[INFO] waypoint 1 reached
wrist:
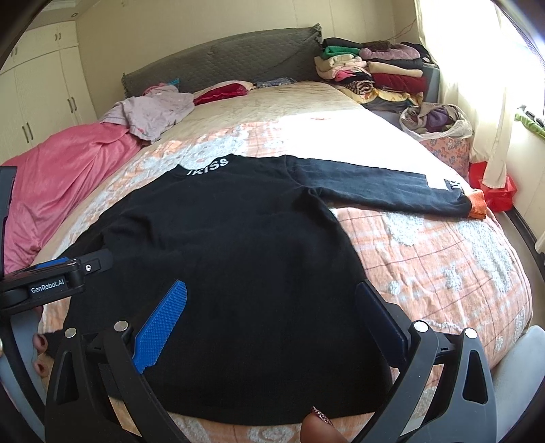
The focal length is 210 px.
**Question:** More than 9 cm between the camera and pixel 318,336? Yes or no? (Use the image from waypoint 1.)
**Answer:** yes

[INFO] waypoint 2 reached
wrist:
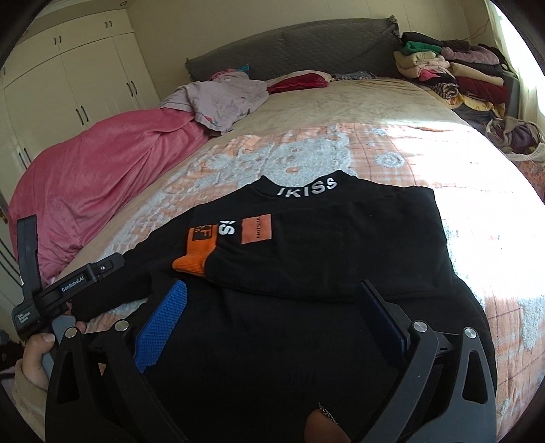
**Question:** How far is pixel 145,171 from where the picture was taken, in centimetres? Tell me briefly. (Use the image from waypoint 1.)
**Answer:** Roughly 52.1 cm from the viewpoint.

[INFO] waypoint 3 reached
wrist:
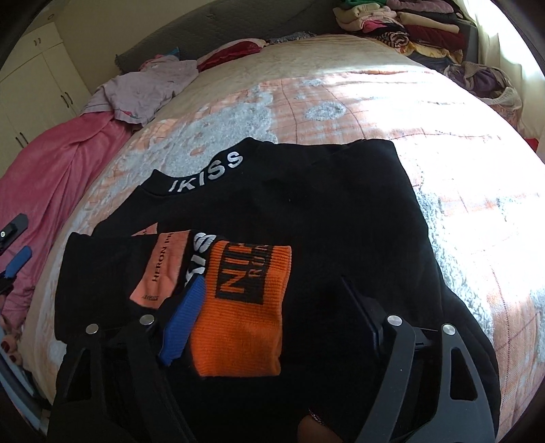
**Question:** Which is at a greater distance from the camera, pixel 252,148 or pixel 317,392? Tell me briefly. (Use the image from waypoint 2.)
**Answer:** Pixel 252,148 sits farther back.

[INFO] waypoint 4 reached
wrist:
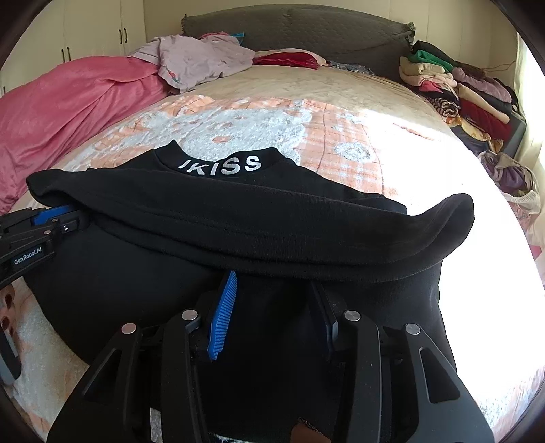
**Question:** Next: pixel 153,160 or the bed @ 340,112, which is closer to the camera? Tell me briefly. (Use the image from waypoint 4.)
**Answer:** Looks like pixel 153,160.

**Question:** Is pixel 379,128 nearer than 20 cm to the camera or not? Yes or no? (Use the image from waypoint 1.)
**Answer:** no

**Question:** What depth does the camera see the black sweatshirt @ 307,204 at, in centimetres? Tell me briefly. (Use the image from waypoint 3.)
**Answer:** About 15.4 cm from the camera.

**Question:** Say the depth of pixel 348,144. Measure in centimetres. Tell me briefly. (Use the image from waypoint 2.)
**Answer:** Somewhere near 42.6 cm.

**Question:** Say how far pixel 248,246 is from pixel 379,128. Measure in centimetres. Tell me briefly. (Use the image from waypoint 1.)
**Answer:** About 54.8 cm apart.

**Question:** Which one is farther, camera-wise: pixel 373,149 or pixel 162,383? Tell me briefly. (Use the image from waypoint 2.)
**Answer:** Pixel 373,149, I'd say.

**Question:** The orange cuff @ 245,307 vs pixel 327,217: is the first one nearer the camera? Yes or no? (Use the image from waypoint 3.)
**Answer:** yes

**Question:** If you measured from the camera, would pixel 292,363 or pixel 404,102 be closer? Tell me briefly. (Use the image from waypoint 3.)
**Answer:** Pixel 292,363 is closer.

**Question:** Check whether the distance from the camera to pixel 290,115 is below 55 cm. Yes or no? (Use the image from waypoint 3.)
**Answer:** yes

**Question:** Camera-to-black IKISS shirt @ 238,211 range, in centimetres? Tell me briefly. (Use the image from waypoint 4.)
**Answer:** The depth is 12.2 cm.

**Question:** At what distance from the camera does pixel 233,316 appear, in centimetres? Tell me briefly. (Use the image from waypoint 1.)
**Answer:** 17.8 cm.

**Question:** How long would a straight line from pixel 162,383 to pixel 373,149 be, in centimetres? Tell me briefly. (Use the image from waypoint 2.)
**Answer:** approx 52.0 cm

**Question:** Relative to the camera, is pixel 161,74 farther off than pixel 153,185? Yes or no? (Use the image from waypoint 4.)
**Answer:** yes

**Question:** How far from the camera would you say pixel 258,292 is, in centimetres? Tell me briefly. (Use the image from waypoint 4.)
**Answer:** Approximately 11.3 cm.

